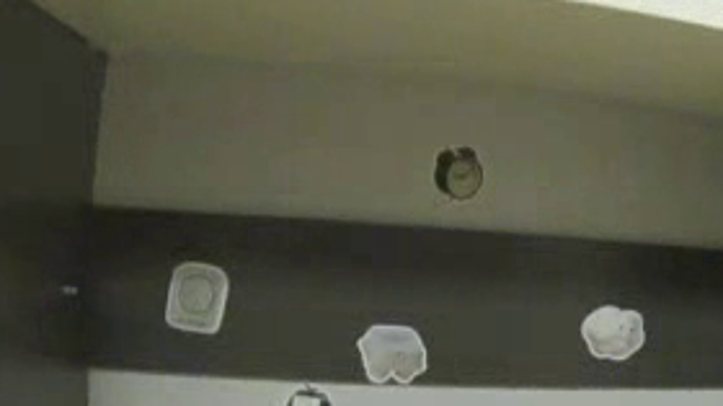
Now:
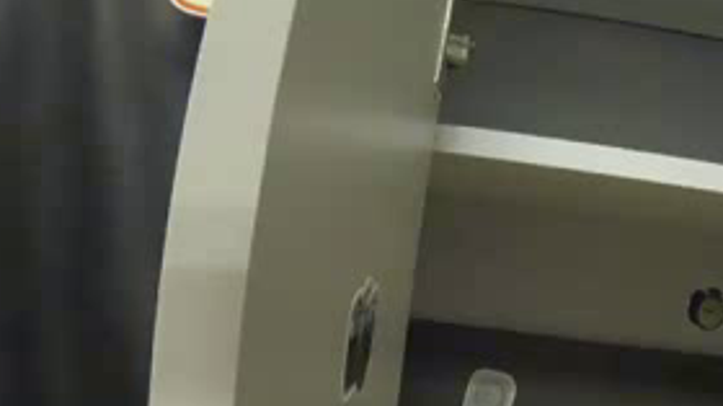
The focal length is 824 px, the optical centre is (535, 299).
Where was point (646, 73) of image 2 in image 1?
out of view
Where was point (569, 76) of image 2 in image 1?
out of view
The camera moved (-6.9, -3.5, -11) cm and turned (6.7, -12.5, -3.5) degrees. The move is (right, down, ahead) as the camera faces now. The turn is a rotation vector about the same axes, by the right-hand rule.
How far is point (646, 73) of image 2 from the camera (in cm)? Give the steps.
In image 1: out of view, so can't triangulate
Depth by eye ≈ 62.2 cm
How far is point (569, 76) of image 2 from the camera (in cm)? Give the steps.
In image 1: out of view, so can't triangulate
Depth by eye ≈ 61.9 cm
